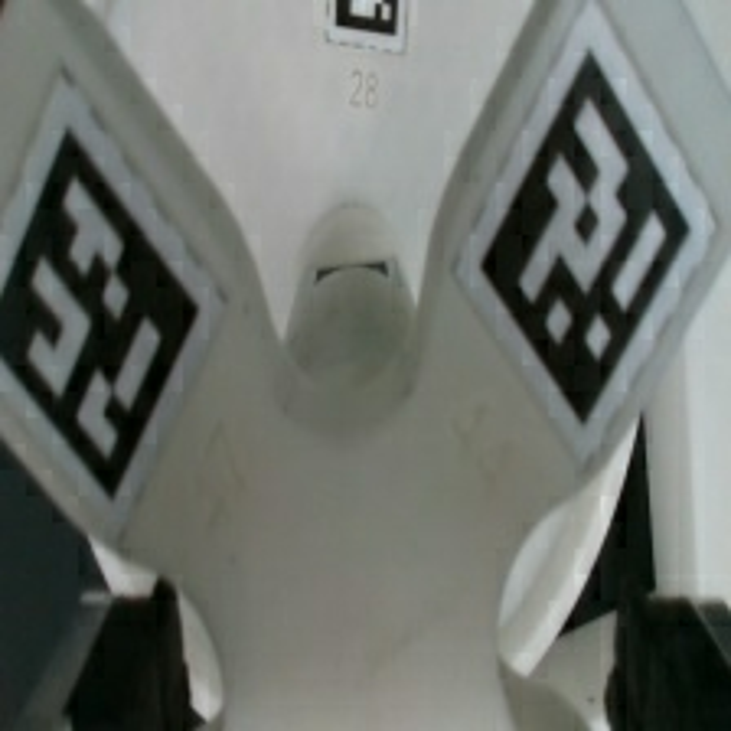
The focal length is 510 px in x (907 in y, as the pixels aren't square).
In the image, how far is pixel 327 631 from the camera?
0.073 meters

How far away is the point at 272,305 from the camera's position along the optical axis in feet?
0.600

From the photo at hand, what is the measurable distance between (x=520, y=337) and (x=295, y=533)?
0.033 metres

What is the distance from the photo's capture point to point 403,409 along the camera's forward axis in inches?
2.70

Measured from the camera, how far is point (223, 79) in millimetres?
170

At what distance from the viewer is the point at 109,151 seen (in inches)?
2.43

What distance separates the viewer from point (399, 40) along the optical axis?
17.0 cm

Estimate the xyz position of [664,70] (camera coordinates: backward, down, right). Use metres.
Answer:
(-0.063, -0.020, 0.036)

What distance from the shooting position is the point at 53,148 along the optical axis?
0.202 feet

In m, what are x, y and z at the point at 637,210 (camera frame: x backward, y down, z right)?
(-0.065, -0.011, 0.034)

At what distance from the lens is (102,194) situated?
6.2 cm

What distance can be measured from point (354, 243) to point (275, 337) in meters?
0.104

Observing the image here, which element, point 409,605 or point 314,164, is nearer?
point 409,605

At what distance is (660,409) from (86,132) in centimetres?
18.7

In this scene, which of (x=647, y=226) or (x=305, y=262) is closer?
(x=647, y=226)

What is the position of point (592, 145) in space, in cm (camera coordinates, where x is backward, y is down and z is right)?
(-6.4, -1.5, 2.7)

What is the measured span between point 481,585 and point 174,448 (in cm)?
4.3

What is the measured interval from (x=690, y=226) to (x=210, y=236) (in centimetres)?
6.1

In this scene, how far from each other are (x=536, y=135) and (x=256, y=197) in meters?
0.129

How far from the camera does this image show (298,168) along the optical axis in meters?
0.176
